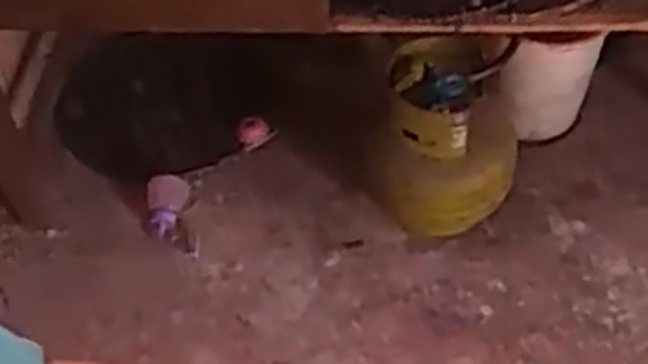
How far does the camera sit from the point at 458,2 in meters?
1.40

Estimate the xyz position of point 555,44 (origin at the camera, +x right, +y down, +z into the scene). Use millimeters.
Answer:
(390, -232, 1665)

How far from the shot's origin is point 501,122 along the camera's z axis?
64.59 inches

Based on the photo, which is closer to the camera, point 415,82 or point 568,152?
point 415,82

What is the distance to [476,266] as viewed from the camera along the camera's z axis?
5.394 ft

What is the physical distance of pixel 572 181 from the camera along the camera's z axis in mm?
1799

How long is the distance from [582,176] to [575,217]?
12.8 centimetres

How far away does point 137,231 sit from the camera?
175.1cm

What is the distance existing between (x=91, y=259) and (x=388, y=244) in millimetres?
543

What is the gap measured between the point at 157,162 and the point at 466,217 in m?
0.82

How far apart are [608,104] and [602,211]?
0.41 m

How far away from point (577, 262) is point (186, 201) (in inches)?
26.85

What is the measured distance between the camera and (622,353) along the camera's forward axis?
61.30 inches

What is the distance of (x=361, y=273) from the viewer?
168.9 cm

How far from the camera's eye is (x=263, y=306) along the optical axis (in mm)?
1726

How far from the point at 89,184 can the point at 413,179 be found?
0.58 m

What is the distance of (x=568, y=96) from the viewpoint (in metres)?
1.75

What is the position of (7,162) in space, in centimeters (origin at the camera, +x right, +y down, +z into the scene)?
(-55.1, -3.3, 170.1)

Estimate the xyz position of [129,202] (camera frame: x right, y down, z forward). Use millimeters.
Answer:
(-347, 37, 1740)
